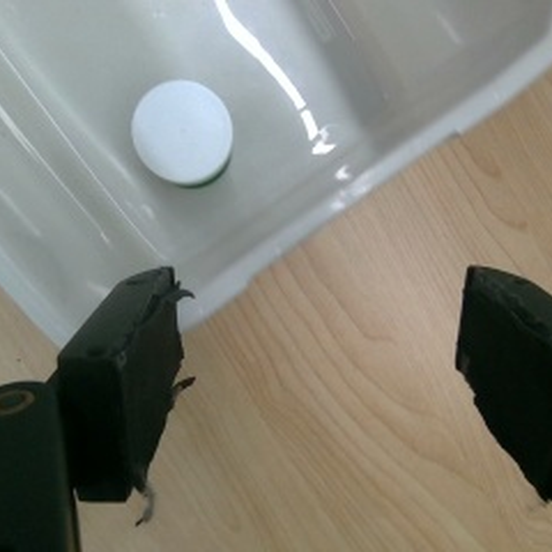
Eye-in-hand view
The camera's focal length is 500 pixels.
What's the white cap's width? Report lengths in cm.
3.7 centimeters
